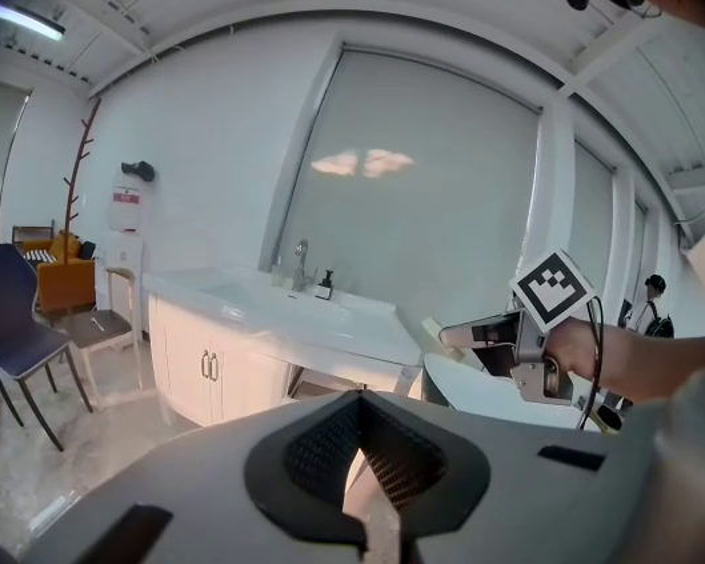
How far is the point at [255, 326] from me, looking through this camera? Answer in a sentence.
Along the camera's viewing axis, the point at [255, 326] is 57.9 centimeters out.
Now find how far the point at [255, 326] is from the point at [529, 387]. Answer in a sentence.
The vector from the point at [529, 387] to the point at [255, 326] has a length of 65.0 centimeters.
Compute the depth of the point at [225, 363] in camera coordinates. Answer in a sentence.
The point at [225, 363] appears at a camera distance of 61.3 centimeters.
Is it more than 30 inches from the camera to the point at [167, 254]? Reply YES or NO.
YES
